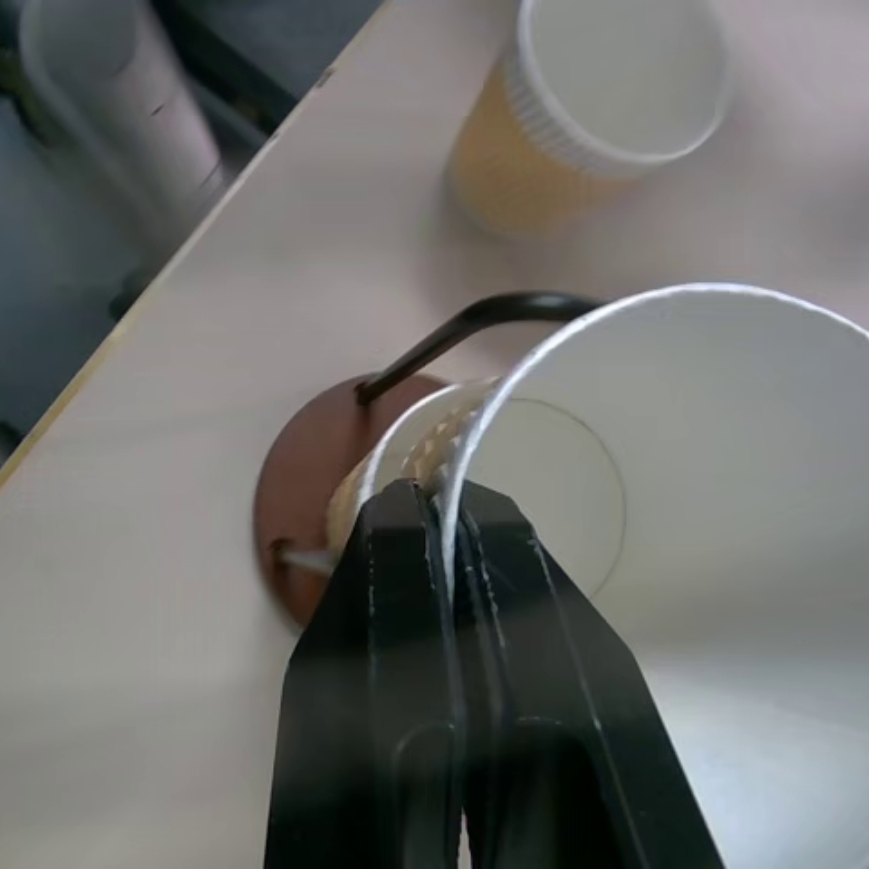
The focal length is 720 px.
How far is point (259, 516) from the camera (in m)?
0.241
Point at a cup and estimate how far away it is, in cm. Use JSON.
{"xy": [542, 149], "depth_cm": 21.6}
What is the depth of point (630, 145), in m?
0.213
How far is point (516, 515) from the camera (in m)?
0.079
